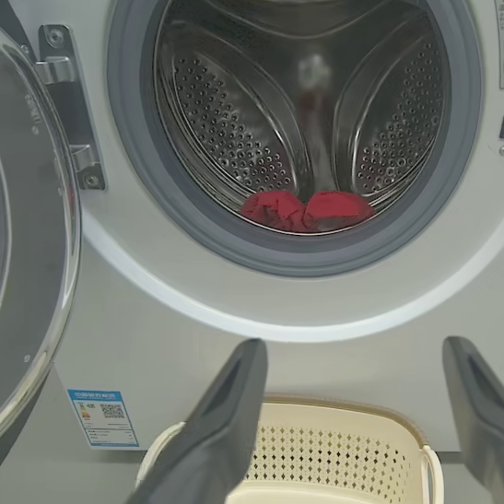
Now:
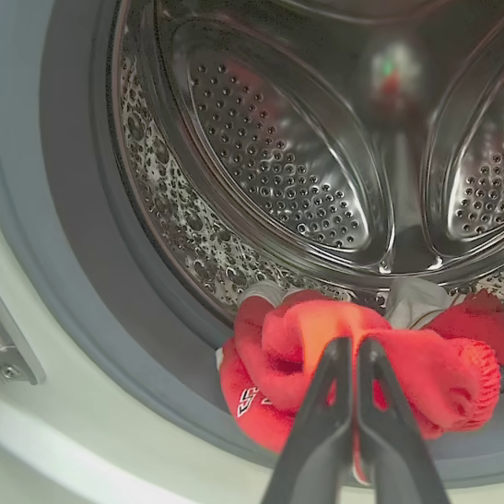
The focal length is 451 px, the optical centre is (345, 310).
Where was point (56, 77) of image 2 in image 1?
[151, 28]
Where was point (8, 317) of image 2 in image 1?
[99, 148]
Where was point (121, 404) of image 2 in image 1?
[147, 211]
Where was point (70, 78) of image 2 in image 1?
[154, 30]
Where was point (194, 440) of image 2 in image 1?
[185, 240]
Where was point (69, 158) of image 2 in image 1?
[146, 66]
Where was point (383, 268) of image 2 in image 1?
hidden
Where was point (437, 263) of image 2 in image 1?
hidden
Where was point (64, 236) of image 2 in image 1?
[140, 101]
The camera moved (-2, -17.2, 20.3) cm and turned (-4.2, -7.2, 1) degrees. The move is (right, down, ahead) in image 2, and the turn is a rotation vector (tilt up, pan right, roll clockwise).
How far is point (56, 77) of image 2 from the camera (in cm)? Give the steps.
Same point in image 1: (151, 28)
Lens distortion: too large to triangulate
Depth by eye ≈ 14.2 cm
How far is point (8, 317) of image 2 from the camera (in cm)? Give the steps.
Same point in image 1: (99, 148)
Lens distortion: too large to triangulate
Depth by eye ≈ 19.5 cm
